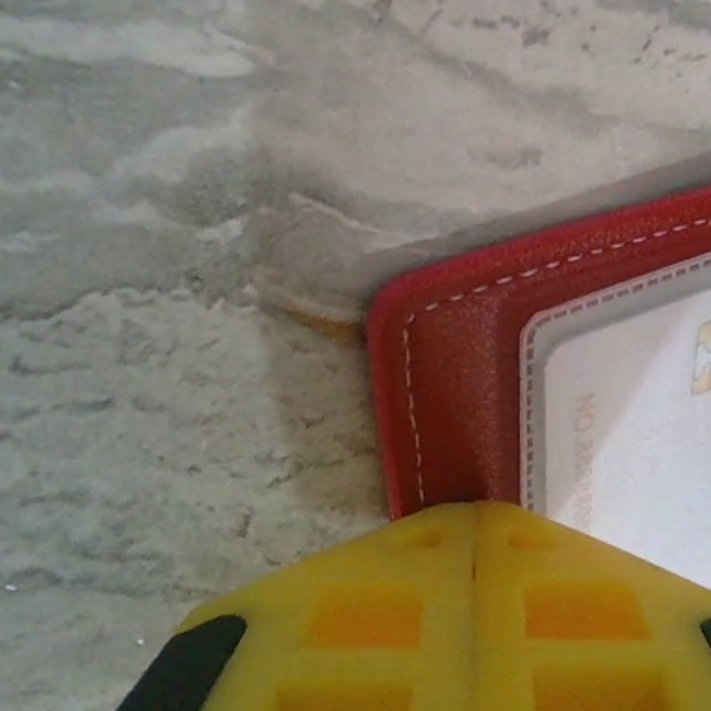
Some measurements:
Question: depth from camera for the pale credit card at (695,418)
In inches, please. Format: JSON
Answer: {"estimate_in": 4}

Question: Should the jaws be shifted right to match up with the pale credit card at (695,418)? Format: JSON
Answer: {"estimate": true}

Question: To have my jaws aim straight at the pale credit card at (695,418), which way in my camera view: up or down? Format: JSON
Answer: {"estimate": "up"}

